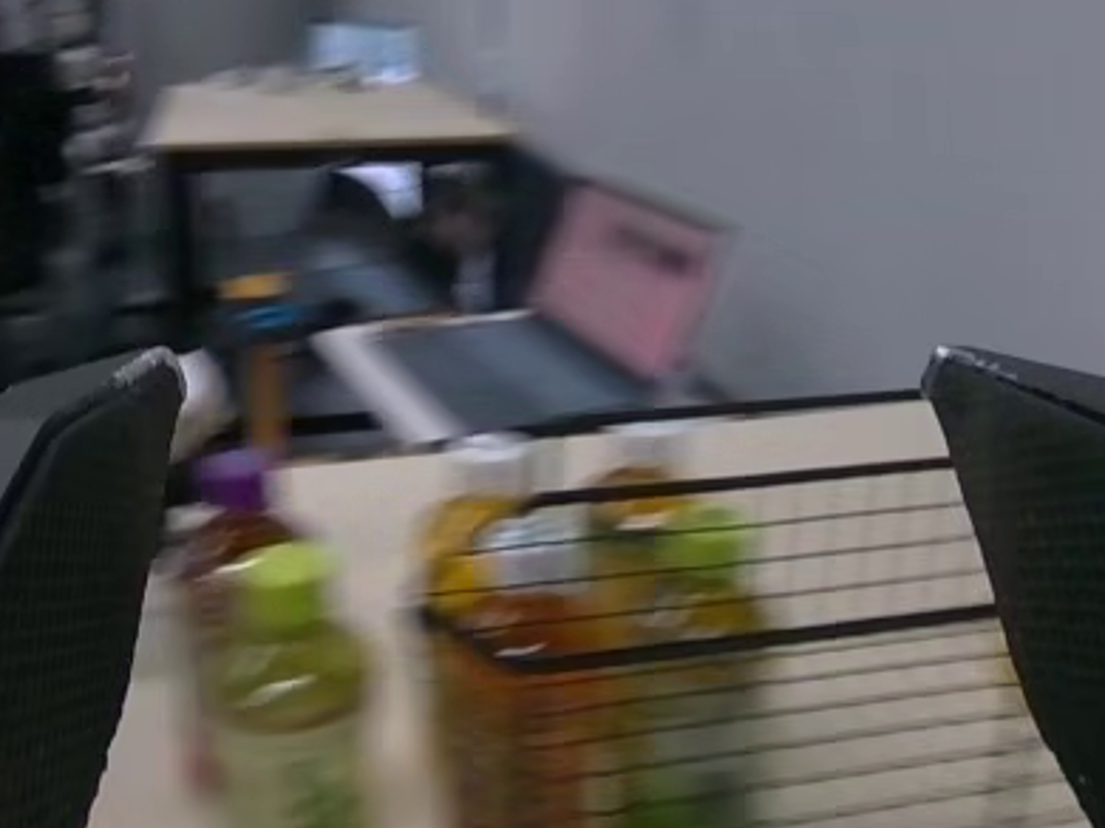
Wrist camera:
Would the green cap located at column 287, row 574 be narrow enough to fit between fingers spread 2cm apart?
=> no
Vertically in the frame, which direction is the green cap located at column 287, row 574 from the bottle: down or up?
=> up
